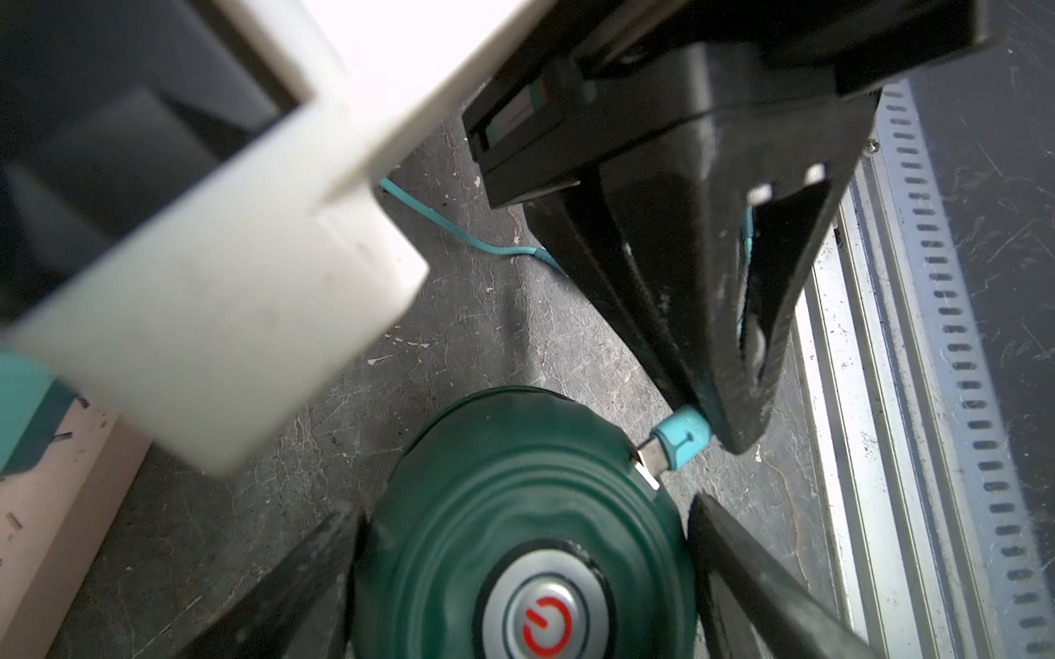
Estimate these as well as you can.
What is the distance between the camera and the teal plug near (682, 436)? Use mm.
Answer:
Approximately 91 millimeters.
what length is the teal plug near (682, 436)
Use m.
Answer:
Estimated 0.02 meters.
